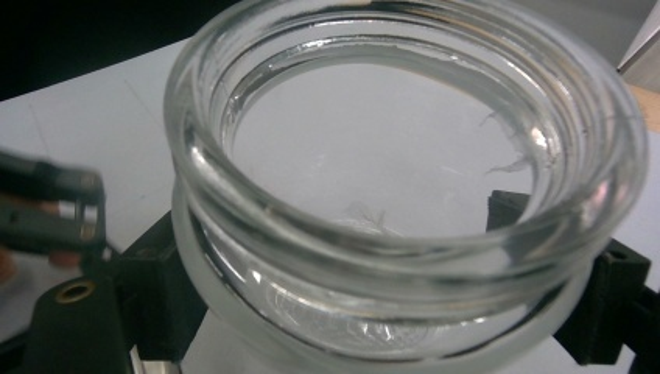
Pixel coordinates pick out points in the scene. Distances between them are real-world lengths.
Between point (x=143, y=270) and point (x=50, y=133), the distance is 353 mm.
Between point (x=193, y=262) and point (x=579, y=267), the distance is 82 mm.
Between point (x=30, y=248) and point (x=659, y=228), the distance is 335 mm.
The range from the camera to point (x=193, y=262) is 72 mm.
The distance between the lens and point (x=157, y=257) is 65 mm.
